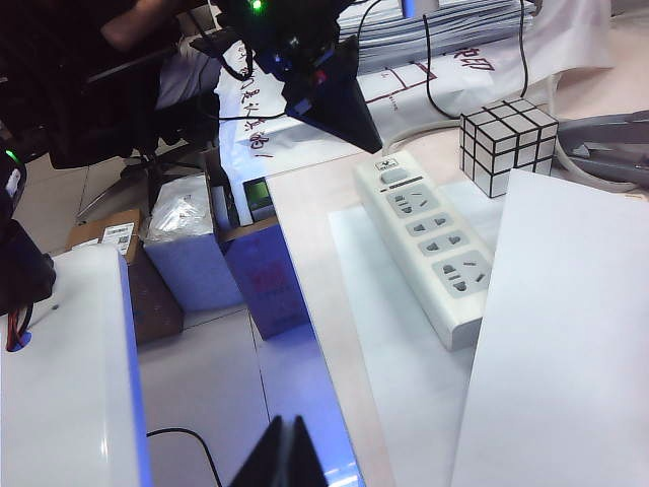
I need to move sideways to line up with the grey stapler at 606,146, and the move is 23.2 centimeters to the right.
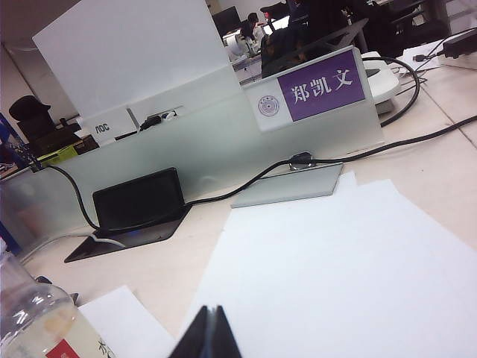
I need to move sideways to line up with the bottle at 42,324, and the move is 13.9 centimeters to the left.
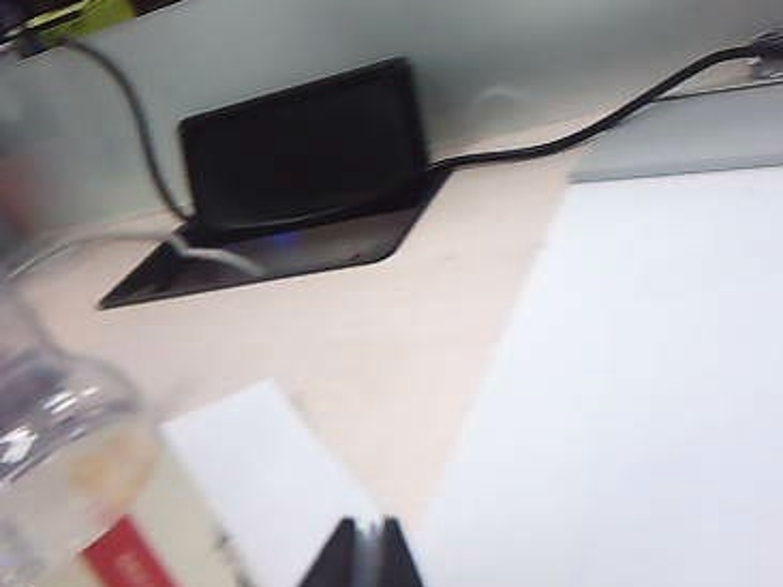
I need to move sideways to line up with the bottle at 52,495, and the move is 9.8 centimeters to the left.
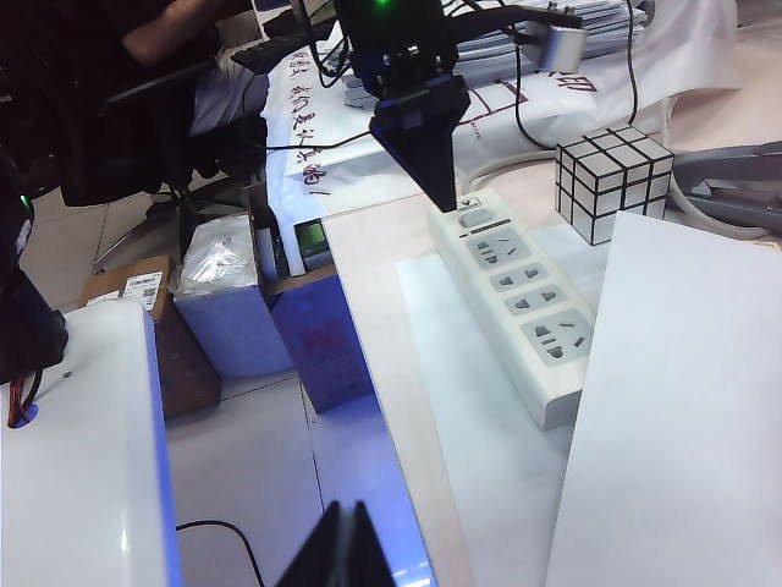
I need to move sideways to line up with the grey stapler at 731,182, and the move is 23.2 centimeters to the right.
